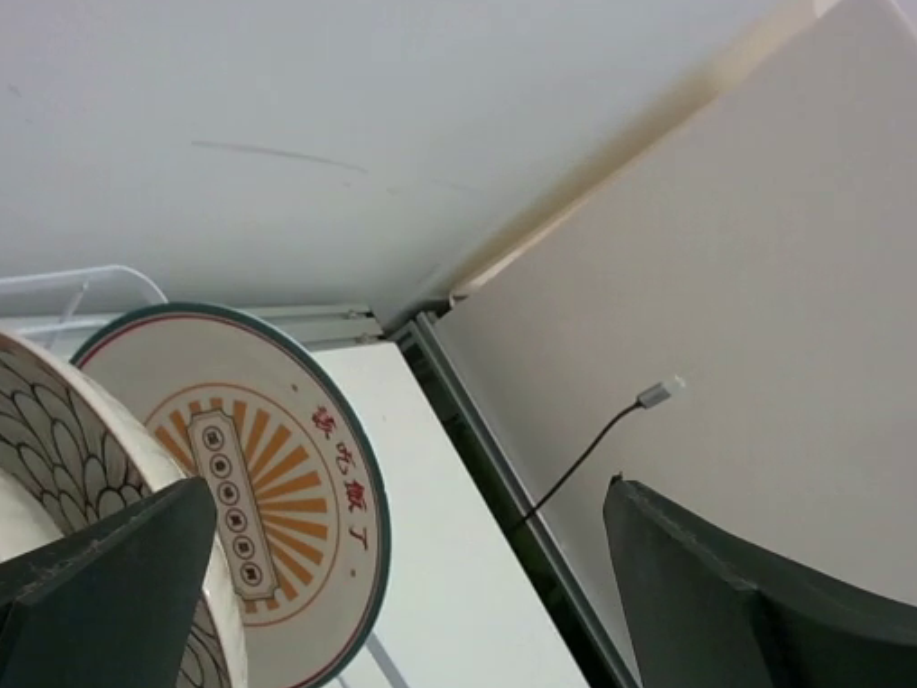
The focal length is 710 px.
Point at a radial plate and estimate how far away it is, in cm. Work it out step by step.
Location: (259, 490)
Edges: (170, 303), (353, 656)
Size in pixels = sqrt((353 - 170)^2 + (656 - 303)^2) = 398 px
Actual size: about 18.2 cm
Distance = focal length * actual size / size in pixels = 710 * 18.2 / 398 = 32.5 cm
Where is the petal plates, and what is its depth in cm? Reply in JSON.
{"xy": [51, 445], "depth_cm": 23.5}
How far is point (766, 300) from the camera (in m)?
0.764
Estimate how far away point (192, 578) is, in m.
0.136
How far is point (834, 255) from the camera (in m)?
0.722
